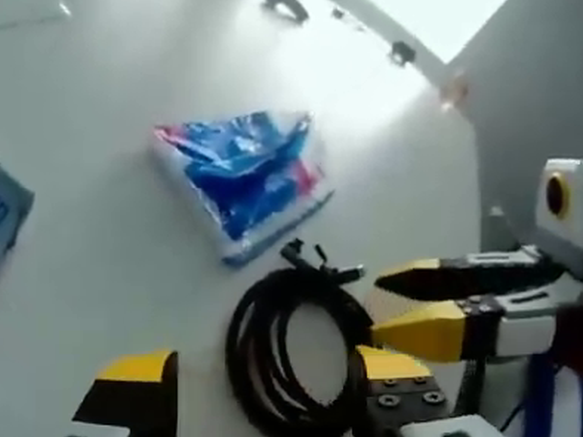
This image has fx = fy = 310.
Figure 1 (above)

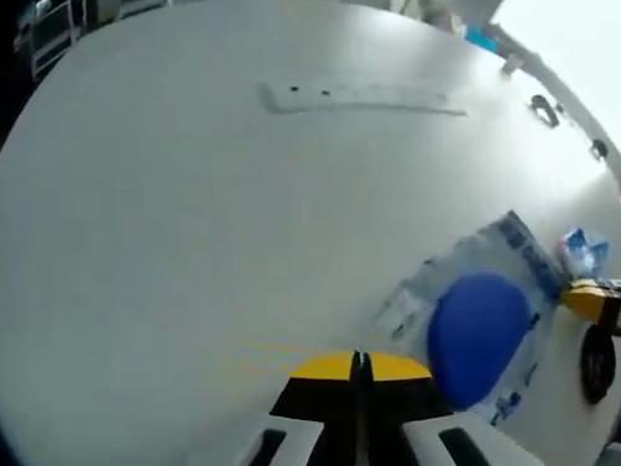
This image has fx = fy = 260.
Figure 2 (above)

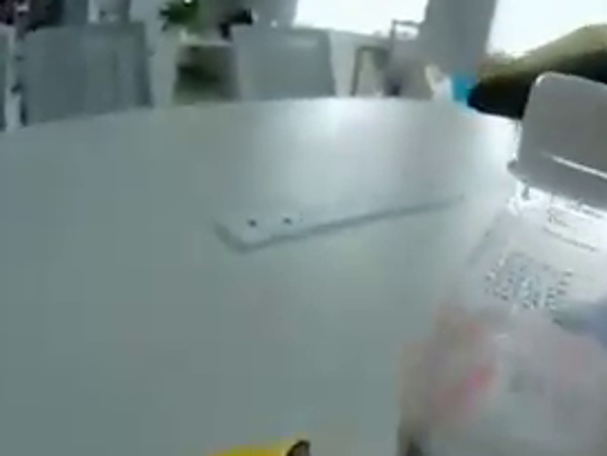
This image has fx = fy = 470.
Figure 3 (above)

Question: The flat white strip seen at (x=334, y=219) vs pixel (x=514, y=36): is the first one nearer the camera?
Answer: Yes.

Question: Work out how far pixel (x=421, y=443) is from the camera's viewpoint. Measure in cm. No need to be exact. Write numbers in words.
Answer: Nine centimetres.

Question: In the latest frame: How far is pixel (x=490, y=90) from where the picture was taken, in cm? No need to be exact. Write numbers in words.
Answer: Eleven centimetres.

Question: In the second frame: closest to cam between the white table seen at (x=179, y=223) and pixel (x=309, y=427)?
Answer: Pixel (x=309, y=427).

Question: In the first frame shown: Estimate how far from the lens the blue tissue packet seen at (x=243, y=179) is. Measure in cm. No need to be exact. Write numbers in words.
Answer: Twenty-one centimetres.

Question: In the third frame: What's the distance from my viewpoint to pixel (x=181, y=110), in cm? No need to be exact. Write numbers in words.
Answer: Eighty-seven centimetres.

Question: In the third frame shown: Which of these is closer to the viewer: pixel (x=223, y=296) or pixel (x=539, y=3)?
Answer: Pixel (x=223, y=296).

